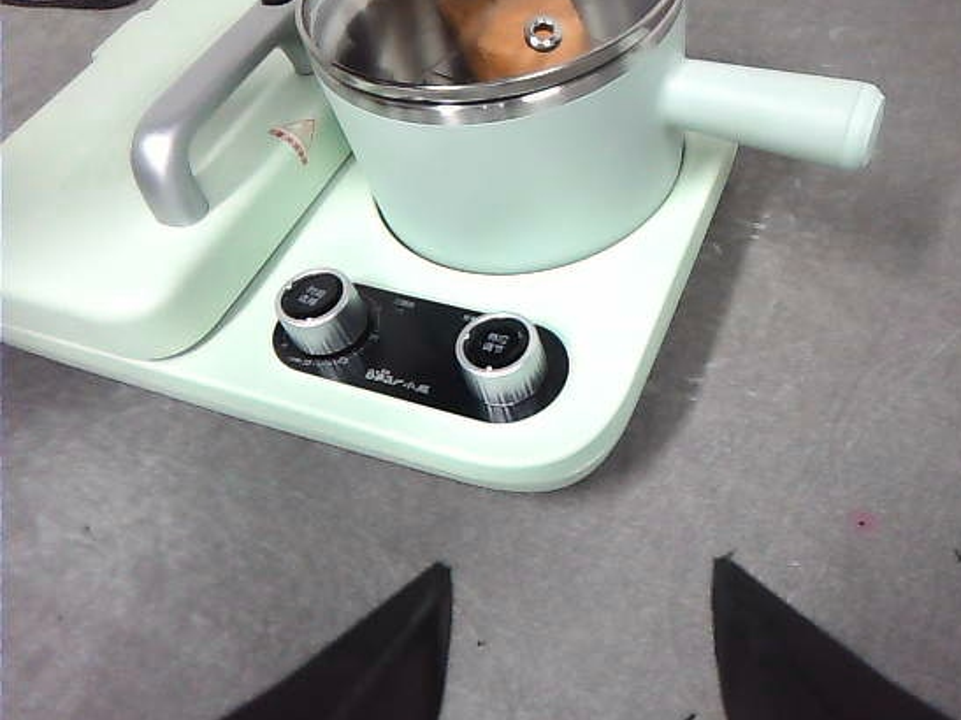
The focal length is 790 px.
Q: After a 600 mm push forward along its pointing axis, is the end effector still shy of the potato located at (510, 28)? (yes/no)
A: no
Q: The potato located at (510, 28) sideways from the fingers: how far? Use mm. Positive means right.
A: -27
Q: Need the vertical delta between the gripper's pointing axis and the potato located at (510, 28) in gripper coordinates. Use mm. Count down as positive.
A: -95
